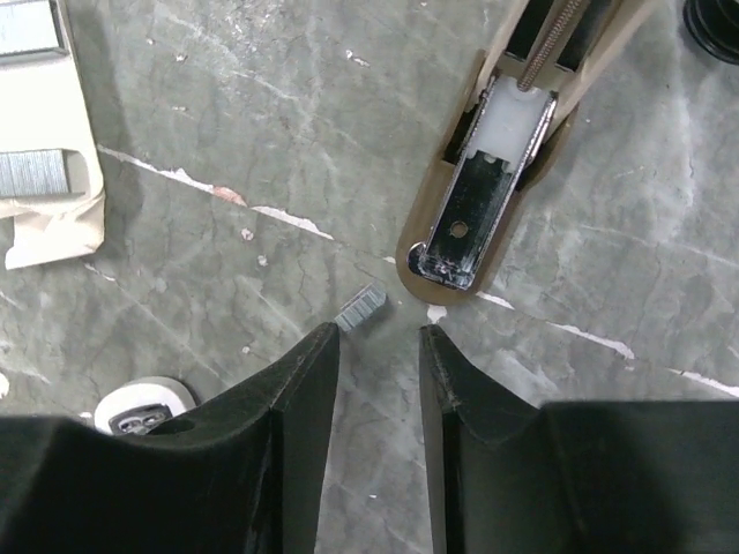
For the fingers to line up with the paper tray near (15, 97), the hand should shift 102 millimetres to the left.
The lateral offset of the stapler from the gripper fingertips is 28 millimetres to the right.
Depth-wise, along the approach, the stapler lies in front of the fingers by 18 millimetres.
